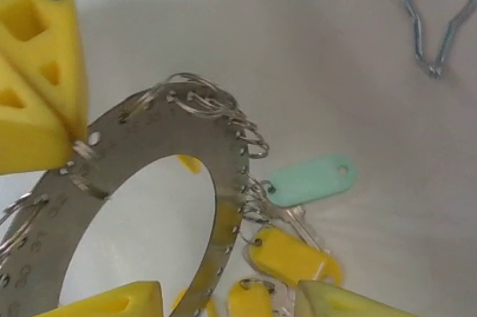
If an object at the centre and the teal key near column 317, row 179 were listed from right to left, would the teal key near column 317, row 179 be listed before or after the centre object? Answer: before
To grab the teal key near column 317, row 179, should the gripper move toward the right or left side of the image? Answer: right
